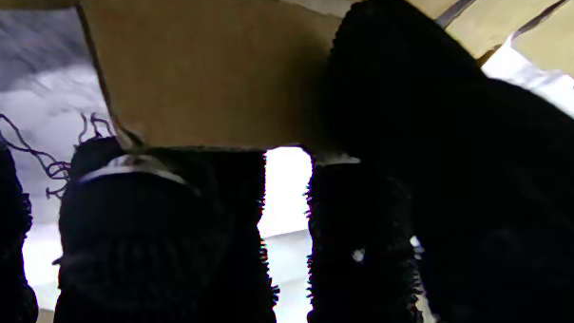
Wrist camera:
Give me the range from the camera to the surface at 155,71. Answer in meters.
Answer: 0.079
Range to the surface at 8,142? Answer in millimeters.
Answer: 145
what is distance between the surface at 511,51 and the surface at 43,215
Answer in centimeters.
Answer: 19.4
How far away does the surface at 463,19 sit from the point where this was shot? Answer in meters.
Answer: 0.147
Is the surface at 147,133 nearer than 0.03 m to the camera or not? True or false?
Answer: False
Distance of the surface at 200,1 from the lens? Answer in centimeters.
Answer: 9.1
